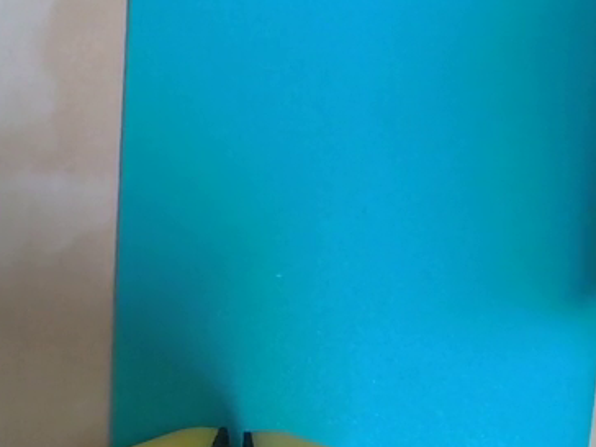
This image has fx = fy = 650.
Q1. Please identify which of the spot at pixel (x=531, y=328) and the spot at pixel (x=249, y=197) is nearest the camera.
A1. spot at pixel (x=249, y=197)

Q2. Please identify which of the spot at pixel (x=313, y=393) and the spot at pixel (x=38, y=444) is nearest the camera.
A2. spot at pixel (x=38, y=444)

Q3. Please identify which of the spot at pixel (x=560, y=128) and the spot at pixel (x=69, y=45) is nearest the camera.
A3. spot at pixel (x=69, y=45)

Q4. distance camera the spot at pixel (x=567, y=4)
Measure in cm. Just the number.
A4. 12.3

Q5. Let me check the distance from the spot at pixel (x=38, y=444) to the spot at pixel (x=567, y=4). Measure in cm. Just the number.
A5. 11.5

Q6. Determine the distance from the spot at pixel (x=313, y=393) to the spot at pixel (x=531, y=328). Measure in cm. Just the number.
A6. 5.3

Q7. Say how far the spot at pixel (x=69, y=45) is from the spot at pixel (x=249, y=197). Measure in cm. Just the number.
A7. 3.1

